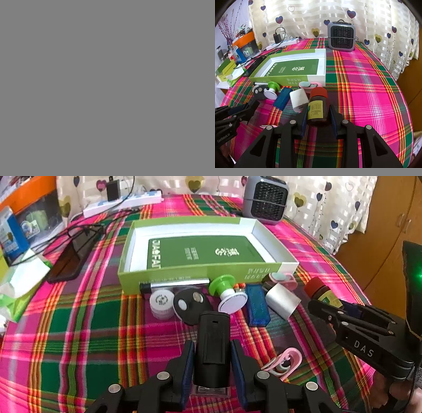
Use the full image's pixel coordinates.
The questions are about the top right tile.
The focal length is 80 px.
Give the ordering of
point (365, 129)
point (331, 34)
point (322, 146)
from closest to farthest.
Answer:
point (365, 129) → point (322, 146) → point (331, 34)

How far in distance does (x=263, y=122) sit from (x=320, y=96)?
136 mm

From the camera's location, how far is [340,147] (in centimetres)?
9.5

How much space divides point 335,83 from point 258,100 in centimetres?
20.5

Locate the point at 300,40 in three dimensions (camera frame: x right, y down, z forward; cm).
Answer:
(-12.5, -32.9, 49.1)

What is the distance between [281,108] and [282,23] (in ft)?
1.979

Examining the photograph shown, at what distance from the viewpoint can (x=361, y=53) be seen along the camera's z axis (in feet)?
0.991

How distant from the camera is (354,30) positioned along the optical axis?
0.765 feet

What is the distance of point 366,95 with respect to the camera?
0.156 meters

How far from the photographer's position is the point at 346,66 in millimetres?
229

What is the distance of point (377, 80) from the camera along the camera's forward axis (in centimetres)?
18.4

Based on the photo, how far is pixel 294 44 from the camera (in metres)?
0.443

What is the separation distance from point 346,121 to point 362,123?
2.81 inches

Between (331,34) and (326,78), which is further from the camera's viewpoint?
(331,34)

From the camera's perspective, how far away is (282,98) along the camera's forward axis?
153 millimetres

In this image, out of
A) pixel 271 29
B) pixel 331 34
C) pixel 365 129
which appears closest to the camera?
pixel 365 129

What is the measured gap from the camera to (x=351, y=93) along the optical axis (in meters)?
0.165

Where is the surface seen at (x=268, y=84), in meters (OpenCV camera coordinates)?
(-0.119, -0.005, 0.166)

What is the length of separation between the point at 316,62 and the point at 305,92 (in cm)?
12.8

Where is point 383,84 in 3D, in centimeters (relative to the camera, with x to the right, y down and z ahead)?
(18.8, -0.7, 17.2)

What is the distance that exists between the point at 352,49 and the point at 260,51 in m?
0.653

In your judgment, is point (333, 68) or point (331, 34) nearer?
point (333, 68)

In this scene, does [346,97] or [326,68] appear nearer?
[346,97]
